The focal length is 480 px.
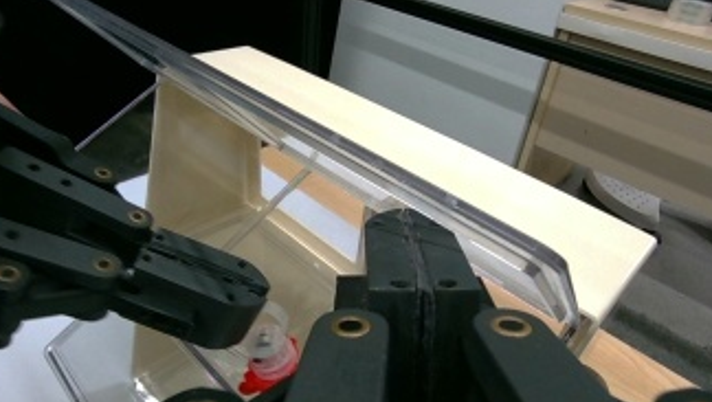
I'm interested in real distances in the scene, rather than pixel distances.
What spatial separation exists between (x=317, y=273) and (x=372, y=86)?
1.51 m

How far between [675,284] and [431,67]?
1044 millimetres

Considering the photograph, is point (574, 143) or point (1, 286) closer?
point (1, 286)

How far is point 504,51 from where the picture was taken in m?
1.39

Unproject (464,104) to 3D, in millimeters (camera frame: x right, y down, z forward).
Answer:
(349, -310, 1541)

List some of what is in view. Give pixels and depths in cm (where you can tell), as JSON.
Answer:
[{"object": "raised clear lid", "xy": [337, 163]}, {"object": "box", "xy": [201, 172], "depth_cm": 33.4}]

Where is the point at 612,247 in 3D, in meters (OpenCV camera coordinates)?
(0.092, 0.017, 0.170)

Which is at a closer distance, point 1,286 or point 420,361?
point 420,361

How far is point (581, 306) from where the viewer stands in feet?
0.46

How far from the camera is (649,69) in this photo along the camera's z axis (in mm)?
947

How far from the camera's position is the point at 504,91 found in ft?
4.71

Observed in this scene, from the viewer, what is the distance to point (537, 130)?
1.46 meters

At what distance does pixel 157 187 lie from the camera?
0.31 metres

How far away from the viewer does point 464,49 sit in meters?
1.47

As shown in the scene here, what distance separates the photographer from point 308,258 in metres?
0.33

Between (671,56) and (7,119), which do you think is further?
(671,56)

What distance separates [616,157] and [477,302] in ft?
4.76

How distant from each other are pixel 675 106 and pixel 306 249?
4.053 ft
